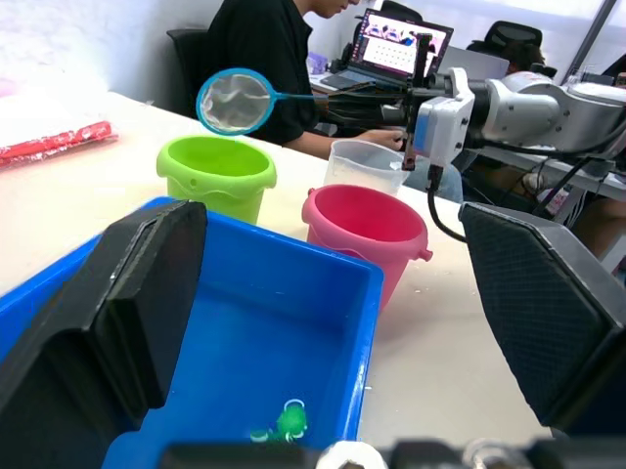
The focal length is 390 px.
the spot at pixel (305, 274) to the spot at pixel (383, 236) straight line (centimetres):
10.1
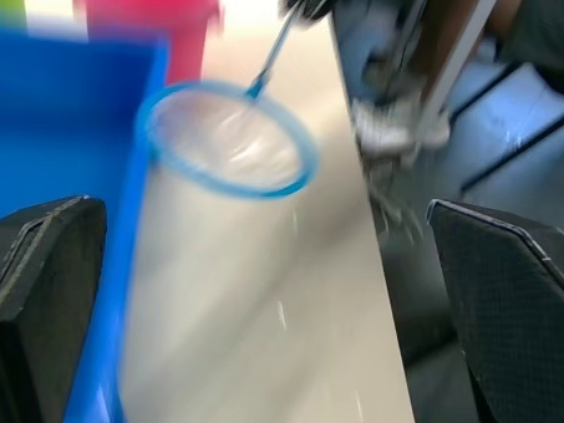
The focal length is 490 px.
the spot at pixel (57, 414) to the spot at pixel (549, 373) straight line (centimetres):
6.9
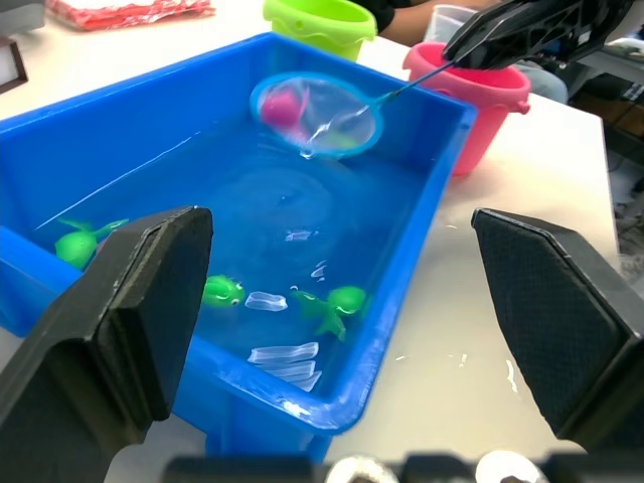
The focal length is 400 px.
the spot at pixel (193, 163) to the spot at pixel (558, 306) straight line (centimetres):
26.5
